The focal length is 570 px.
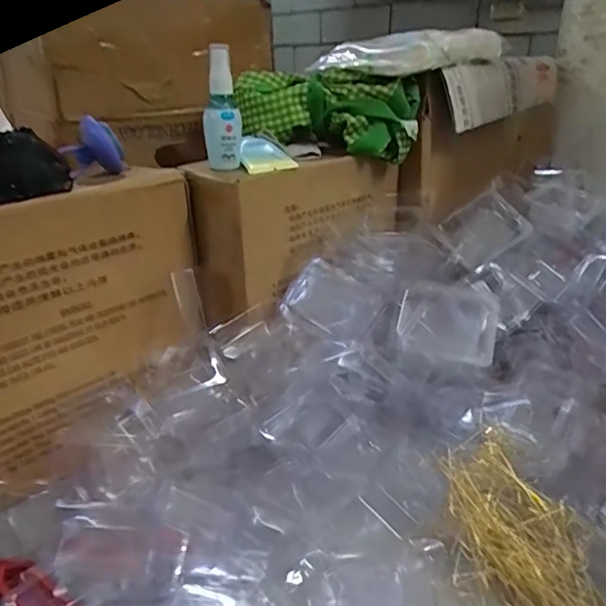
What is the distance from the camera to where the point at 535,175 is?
0.787 meters

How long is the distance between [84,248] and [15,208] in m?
0.067

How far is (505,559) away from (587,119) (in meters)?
0.750

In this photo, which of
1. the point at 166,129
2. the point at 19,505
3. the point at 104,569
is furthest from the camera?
the point at 166,129

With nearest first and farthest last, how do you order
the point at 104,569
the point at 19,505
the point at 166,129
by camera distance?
the point at 104,569, the point at 19,505, the point at 166,129

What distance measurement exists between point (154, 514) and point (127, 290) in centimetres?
22.7

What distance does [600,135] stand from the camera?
895mm

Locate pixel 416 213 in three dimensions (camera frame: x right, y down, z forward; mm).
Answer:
(147, -116, 732)

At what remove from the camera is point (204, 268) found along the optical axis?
613 millimetres

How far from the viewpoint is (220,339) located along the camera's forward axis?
0.552 metres

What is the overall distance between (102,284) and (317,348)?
21.9 cm

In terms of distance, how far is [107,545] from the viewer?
42.2cm

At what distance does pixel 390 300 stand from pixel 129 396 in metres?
0.279

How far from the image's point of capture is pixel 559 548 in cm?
41.1

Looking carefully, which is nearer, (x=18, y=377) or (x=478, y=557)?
(x=478, y=557)

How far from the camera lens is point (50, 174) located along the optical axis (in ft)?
1.672

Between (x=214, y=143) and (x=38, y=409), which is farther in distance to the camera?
(x=214, y=143)

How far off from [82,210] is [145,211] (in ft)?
0.219

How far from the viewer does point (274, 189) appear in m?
0.592

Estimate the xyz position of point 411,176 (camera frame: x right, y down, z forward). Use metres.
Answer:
(0.142, -0.165, 0.737)

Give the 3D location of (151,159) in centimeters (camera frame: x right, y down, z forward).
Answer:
(-22.2, -21.0, 82.8)

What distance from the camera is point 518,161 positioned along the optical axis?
844 millimetres

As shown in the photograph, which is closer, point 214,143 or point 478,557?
point 478,557
